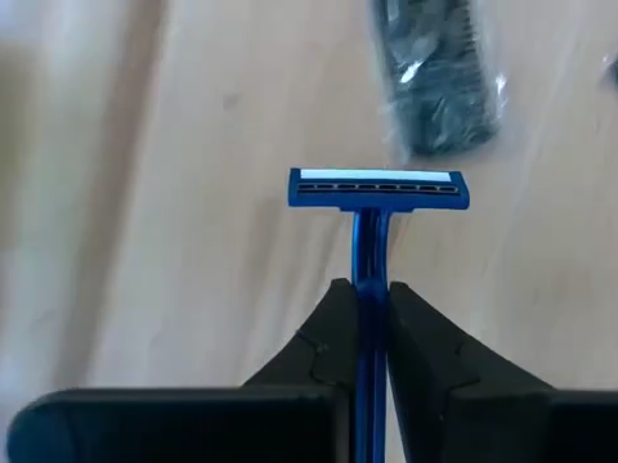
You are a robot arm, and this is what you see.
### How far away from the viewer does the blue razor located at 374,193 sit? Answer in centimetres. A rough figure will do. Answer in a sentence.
In this image, the depth of the blue razor located at 374,193 is roughly 9 cm.

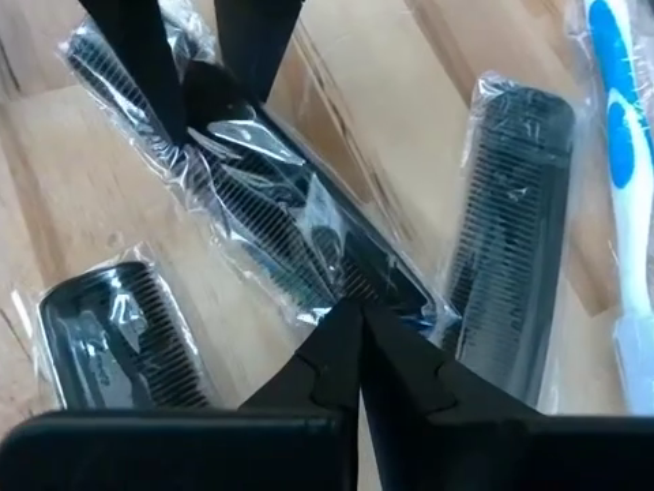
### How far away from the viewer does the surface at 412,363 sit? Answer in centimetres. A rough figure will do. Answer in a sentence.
In this image, the depth of the surface at 412,363 is roughly 7 cm.

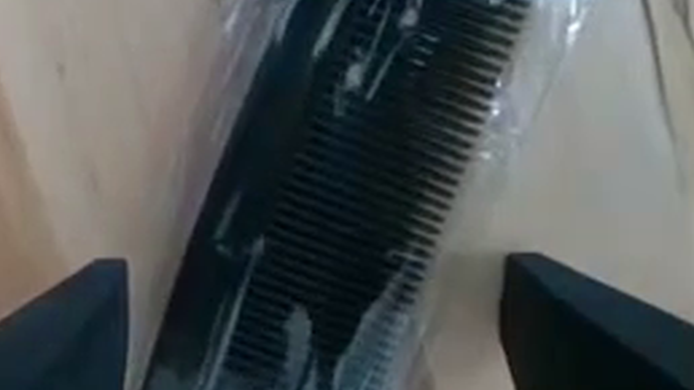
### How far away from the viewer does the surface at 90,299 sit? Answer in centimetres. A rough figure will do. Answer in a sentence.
In this image, the depth of the surface at 90,299 is roughly 9 cm.

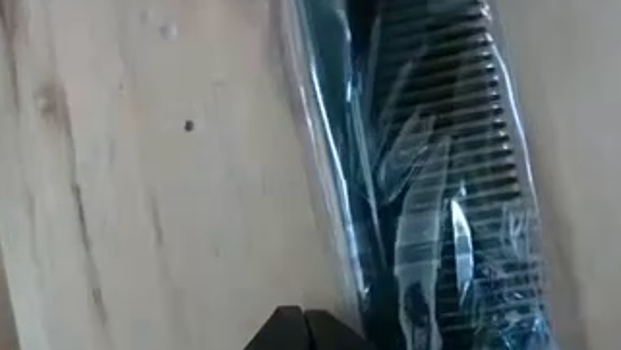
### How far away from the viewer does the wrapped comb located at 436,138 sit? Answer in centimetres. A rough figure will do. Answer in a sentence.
In this image, the depth of the wrapped comb located at 436,138 is roughly 10 cm.

